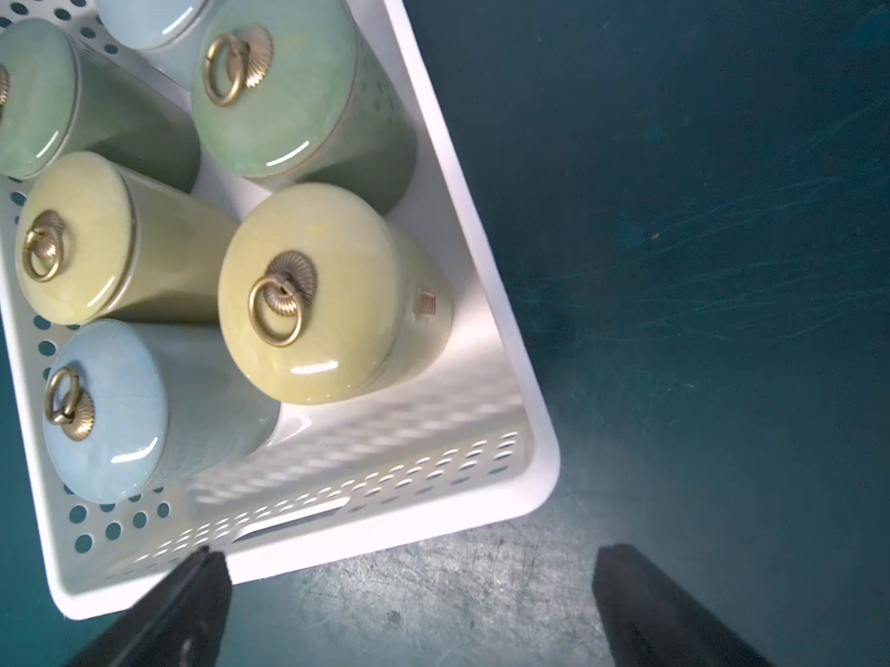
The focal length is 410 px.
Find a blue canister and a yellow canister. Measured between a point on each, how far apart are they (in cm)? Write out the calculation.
Blue canister: at (154, 409), depth ~ 17.8 cm
Yellow canister: at (121, 247), depth ~ 18.0 cm
Offset across the image ~ 6.8 cm
Depth offset = 18.0 - 17.8 = 0.2 cm
Total distance = sqrt(offset across the image**2 + depth offset**2) = sqrt(6.8**2 + 0.2**2) = 6.8 cm
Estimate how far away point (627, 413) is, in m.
0.199
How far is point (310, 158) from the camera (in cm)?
16.4
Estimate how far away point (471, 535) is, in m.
0.221
